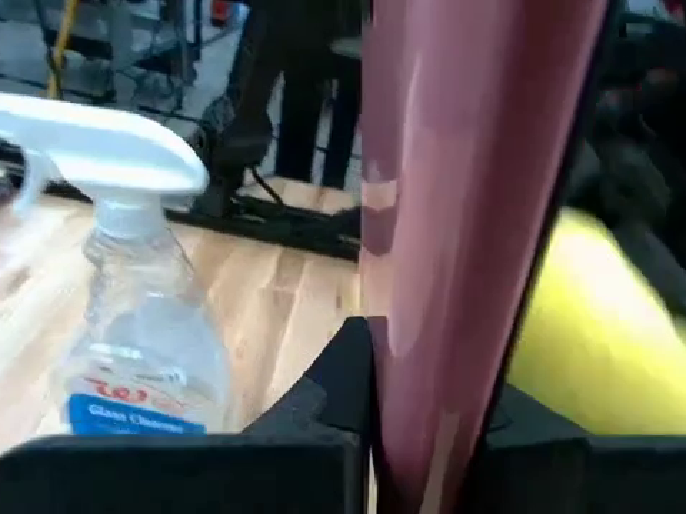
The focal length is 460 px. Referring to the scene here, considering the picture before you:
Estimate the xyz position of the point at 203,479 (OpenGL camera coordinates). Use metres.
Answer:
(-0.011, -0.017, -0.035)

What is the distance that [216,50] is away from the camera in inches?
130.78

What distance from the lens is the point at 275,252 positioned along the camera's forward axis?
612 millimetres

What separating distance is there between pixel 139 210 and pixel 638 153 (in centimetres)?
21.1

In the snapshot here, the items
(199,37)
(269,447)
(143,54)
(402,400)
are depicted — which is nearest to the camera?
(269,447)

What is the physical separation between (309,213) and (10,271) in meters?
0.36

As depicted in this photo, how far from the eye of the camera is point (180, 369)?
10.83 inches

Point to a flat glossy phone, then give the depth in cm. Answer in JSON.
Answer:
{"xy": [473, 186], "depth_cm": 4.9}

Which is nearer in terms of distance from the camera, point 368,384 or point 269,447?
point 269,447

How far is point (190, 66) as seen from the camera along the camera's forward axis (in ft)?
9.53

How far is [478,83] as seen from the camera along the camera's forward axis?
1.81 inches

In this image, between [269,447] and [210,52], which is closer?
[269,447]

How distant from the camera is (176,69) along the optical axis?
275.1 cm

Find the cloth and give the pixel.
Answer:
(616, 329)

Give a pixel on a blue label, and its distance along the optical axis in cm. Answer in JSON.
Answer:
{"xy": [127, 416], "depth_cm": 30.2}

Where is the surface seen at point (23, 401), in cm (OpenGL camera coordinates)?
(-26.5, -12.0, -38.2)

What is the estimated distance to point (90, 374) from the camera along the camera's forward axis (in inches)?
11.01

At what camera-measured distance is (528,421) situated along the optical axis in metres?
0.06

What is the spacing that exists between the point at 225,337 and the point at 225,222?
0.19m

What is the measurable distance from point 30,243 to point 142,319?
1.255 ft
